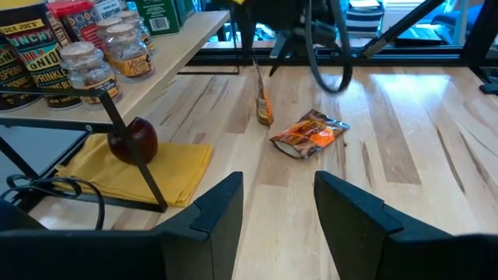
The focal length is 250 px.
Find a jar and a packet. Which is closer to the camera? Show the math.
Jar: pixel (128, 47), depth ≈ 28.5 cm
Packet: pixel (313, 132), depth ≈ 41.2 cm
Compare the depths: 28.5 < 41.2
Answer: jar
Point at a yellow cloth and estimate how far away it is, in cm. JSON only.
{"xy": [177, 166], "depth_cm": 39.2}
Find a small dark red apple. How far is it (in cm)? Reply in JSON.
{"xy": [141, 129], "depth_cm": 37.1}
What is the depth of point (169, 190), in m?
0.35
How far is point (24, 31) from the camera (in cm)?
21.1
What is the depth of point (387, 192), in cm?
32.9
